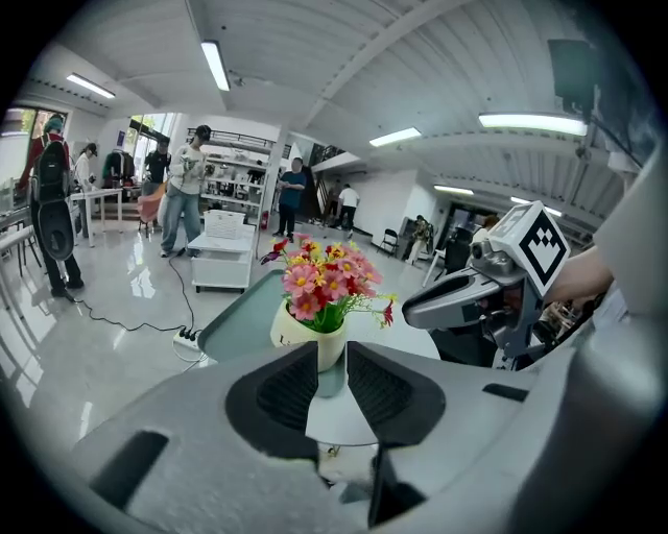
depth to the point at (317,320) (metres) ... 0.20
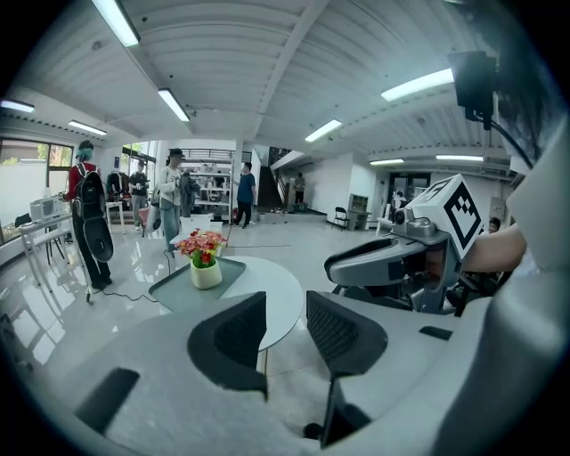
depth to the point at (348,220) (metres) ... 4.43
